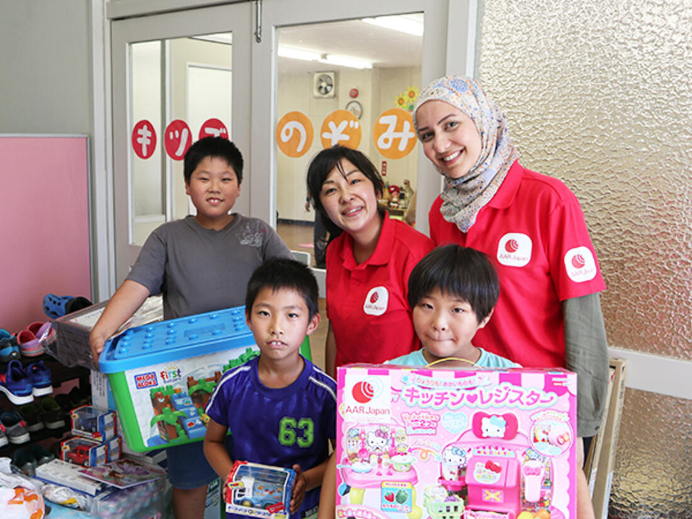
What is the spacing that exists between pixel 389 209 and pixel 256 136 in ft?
2.35

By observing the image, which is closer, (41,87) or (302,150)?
(302,150)

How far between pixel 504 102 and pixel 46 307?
7.12 feet

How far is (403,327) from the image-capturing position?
1383 mm

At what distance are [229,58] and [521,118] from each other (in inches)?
53.6

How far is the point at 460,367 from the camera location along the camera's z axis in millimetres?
1050

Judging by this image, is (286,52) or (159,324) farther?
(286,52)

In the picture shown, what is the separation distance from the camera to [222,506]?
202 centimetres

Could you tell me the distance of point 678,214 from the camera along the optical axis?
1.76 meters

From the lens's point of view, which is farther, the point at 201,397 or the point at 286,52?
the point at 286,52

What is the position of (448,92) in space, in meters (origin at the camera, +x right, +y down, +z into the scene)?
(0.22, -0.35, 1.29)

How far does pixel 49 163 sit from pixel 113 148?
313 mm

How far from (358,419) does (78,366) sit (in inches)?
80.0

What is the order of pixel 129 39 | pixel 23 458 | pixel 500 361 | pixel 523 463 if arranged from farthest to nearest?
pixel 129 39 → pixel 23 458 → pixel 500 361 → pixel 523 463

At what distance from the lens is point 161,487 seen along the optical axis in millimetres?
2018

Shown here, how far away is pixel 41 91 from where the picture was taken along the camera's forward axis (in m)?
3.35

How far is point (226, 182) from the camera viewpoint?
1.73 metres

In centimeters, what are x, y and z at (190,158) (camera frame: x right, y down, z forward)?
(-44, -29, 175)

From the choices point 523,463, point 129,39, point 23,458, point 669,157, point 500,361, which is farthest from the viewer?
point 129,39

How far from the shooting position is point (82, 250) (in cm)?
325

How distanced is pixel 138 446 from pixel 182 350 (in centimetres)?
24

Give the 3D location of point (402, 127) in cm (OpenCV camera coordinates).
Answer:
(20, -48, 222)

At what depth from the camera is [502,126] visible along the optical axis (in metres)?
1.37
